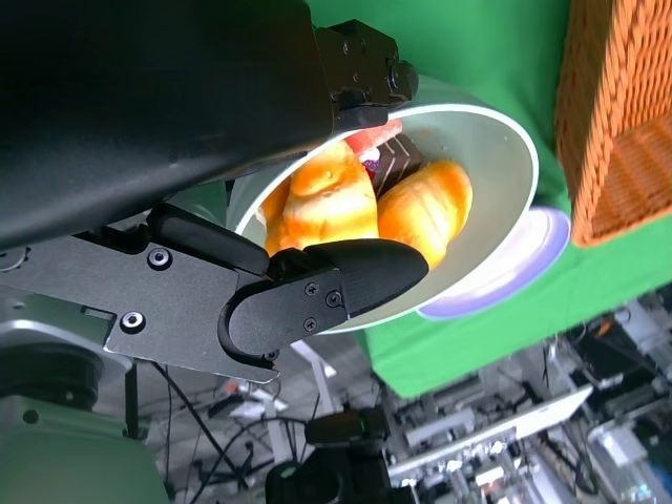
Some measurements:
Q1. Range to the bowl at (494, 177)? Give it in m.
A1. 0.288 m.

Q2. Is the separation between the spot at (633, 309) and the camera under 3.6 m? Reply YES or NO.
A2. YES.

